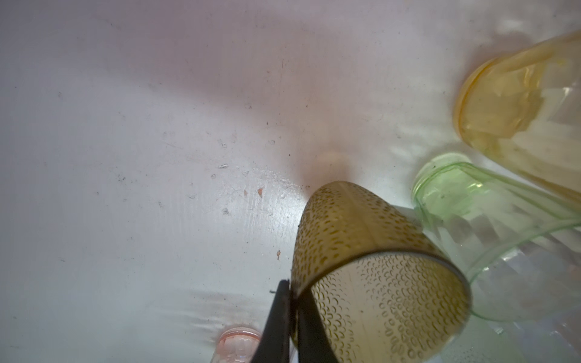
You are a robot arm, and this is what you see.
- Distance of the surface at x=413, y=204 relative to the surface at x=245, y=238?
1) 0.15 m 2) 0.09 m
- 1
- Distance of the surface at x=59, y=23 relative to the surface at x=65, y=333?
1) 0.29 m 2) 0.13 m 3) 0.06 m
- 1
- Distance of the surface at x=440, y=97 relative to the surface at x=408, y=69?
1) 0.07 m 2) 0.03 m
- 2
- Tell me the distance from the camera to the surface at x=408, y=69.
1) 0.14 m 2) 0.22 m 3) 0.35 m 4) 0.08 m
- 1
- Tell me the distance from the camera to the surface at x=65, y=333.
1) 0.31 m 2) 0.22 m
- 2
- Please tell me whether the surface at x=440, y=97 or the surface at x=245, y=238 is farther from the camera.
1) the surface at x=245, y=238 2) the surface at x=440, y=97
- 1
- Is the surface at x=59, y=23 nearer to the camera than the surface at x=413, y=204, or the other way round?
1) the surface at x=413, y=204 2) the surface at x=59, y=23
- 2
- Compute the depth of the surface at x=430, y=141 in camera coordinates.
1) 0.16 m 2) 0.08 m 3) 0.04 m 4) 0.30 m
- 1
